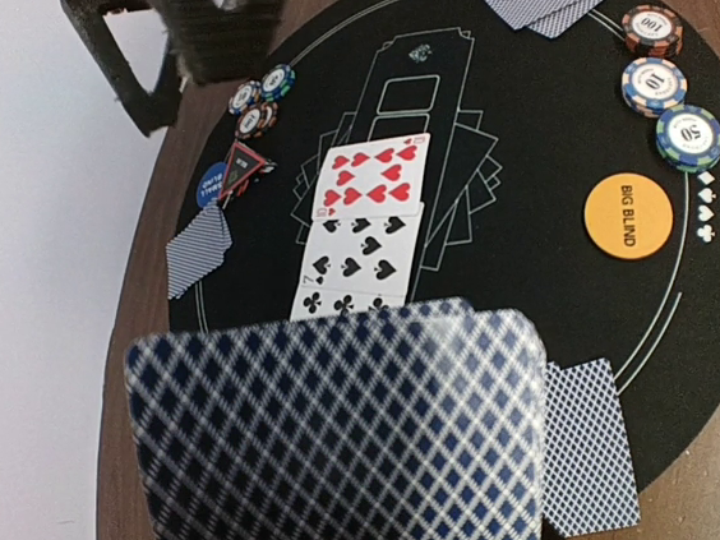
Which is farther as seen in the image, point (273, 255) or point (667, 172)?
point (273, 255)

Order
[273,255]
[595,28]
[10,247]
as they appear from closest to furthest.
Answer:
[595,28] < [273,255] < [10,247]

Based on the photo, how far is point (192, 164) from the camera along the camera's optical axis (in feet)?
1.458

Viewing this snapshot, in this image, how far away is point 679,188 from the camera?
0.598ft

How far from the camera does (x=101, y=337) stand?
0.446 metres

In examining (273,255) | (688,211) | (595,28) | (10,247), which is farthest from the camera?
(10,247)

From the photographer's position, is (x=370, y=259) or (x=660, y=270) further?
(x=370, y=259)

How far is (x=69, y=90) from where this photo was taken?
0.405 meters

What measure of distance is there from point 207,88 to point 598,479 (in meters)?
0.548

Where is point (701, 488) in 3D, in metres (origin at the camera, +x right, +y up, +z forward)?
(0.161, -0.102, 0.140)

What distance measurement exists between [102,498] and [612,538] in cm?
50.7

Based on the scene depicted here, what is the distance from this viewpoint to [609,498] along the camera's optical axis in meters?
0.160

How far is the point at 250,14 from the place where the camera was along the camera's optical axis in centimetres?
7.7

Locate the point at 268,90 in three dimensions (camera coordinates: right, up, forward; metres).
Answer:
(-0.090, 0.175, 0.389)

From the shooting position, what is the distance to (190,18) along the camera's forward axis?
0.230 feet

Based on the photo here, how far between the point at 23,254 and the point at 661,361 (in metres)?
0.554

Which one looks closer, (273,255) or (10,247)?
(273,255)

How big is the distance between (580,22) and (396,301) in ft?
0.767

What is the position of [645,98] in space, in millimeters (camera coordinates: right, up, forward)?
(160, 100, 194)

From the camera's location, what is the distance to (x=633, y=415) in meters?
0.169

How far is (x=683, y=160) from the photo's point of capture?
6.92 inches

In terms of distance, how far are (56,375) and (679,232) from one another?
0.571 metres

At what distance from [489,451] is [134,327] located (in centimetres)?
45.1
